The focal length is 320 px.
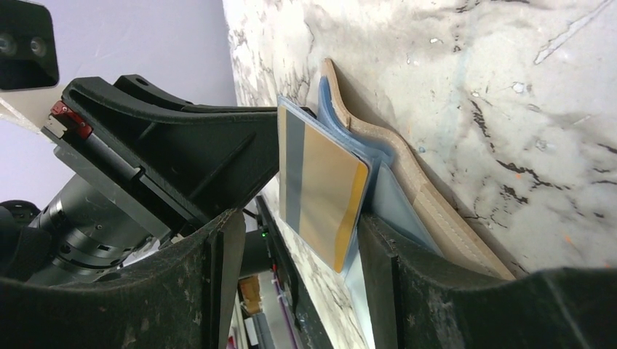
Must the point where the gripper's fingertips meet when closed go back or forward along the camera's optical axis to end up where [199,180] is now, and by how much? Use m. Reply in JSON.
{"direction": "forward", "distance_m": 0.022}

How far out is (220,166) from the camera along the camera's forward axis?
0.168 meters

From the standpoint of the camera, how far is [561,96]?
0.206 feet

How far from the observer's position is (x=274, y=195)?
1.322 ft

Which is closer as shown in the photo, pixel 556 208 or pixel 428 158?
pixel 556 208

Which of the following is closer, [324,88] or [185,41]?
[324,88]

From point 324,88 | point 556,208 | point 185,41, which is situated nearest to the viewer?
point 556,208

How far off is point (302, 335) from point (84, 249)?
0.982ft

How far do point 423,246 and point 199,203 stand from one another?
0.114m

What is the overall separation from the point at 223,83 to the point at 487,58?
58.8 centimetres

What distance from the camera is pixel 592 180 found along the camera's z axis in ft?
0.198

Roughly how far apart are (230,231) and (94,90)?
3.89 inches

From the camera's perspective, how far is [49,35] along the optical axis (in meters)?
0.171

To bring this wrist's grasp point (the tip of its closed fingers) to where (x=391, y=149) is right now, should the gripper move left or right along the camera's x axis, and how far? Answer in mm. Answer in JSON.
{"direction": "right", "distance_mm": 36}

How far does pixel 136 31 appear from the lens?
52.2 centimetres

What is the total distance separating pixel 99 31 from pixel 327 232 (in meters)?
0.558

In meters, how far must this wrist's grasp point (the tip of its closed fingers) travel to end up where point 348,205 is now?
0.025

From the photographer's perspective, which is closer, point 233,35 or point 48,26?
point 48,26

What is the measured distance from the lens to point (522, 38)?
0.222 feet

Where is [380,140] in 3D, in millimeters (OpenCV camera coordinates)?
(27, -14, 124)

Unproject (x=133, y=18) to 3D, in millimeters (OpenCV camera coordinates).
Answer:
(-290, -259, 512)

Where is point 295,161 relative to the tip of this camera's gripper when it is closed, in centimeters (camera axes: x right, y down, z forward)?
(-0.2, -2.6, 0.1)

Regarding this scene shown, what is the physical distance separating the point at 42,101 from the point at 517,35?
8.07 inches

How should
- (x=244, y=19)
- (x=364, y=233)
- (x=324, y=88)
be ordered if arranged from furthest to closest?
(x=244, y=19)
(x=324, y=88)
(x=364, y=233)

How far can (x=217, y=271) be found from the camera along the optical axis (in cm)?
10.5

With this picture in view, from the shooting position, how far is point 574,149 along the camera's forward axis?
62 millimetres

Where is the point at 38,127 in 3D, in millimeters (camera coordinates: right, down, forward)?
(-127, -23, 146)
